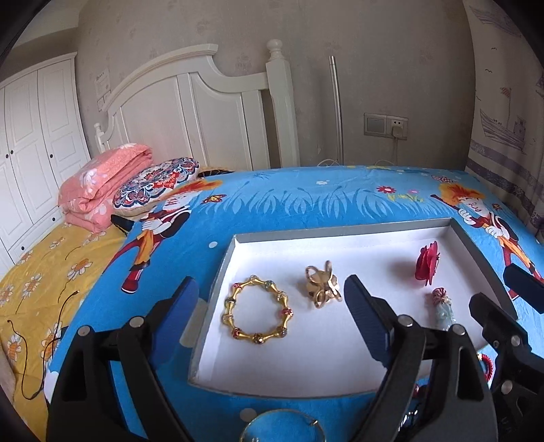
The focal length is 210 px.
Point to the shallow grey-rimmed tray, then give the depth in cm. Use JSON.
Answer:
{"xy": [217, 282], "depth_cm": 18.7}

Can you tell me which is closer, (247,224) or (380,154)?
(247,224)

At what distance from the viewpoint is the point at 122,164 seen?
2.771ft

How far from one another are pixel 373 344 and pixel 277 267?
15.9 centimetres

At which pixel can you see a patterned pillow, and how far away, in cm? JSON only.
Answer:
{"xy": [156, 180], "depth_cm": 62.1}

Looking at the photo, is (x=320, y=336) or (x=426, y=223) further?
(x=426, y=223)

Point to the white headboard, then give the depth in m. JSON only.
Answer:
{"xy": [190, 101], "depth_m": 0.791}

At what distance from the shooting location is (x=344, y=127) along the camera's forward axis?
70.5 centimetres

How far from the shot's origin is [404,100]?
55.4 centimetres

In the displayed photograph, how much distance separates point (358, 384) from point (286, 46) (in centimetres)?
92.1

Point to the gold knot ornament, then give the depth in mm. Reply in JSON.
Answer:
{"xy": [321, 284], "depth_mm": 185}

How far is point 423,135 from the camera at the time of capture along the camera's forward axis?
59.6cm

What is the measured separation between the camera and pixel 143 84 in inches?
30.77

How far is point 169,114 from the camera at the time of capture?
86.0 centimetres

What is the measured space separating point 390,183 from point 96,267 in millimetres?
882

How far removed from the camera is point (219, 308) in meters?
0.18

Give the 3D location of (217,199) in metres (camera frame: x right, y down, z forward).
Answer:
(-0.103, -0.046, 0.393)

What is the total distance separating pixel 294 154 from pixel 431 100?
1.980 ft

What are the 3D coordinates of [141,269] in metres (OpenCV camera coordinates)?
(-0.188, 0.065, 0.257)

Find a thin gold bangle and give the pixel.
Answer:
(282, 424)

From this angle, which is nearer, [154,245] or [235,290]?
[235,290]

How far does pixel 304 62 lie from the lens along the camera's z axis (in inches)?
23.79

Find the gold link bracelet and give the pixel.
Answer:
[257,311]
